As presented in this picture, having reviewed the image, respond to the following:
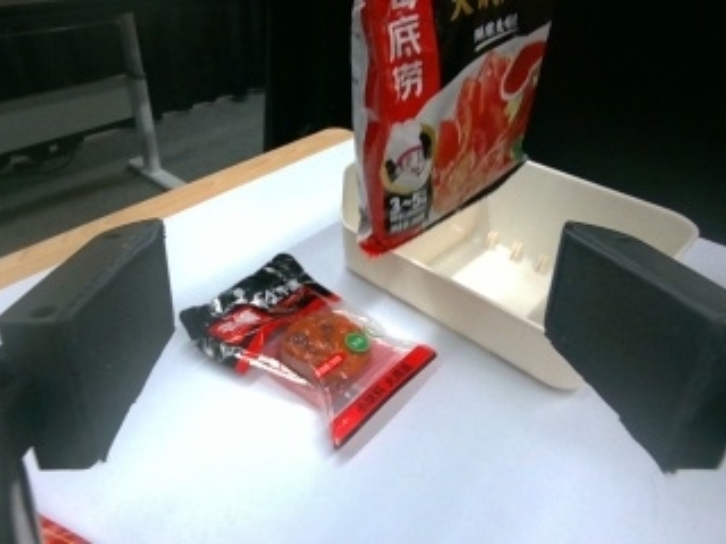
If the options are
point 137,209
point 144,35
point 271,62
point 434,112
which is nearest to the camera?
point 434,112

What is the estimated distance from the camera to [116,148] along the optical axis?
6.948 ft

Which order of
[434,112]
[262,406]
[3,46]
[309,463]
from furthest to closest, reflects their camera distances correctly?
[3,46] > [262,406] > [309,463] > [434,112]

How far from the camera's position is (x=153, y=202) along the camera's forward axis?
0.54 m

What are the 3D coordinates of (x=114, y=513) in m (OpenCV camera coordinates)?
(-0.131, 0.127, 0.248)

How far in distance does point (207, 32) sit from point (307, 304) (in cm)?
241.9

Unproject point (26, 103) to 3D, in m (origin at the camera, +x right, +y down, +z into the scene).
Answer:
(-1.080, -0.543, 1.486)

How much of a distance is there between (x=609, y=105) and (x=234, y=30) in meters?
2.15

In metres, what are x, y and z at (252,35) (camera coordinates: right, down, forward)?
(-0.586, -1.260, 2.559)

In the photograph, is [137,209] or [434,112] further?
[137,209]

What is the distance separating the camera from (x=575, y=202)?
0.41 m

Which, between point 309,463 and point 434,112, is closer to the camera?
point 434,112

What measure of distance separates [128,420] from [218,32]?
8.310 ft

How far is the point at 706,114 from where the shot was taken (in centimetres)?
77.7

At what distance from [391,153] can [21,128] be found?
171.7 centimetres

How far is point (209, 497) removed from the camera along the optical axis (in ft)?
0.86

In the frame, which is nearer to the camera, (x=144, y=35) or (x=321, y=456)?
(x=321, y=456)

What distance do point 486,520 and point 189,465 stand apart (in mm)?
167

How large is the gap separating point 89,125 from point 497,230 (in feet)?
5.58

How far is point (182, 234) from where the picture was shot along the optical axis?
458 mm

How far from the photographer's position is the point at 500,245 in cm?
47.0

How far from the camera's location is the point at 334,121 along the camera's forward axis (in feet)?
4.94

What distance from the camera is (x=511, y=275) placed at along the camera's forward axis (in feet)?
1.47
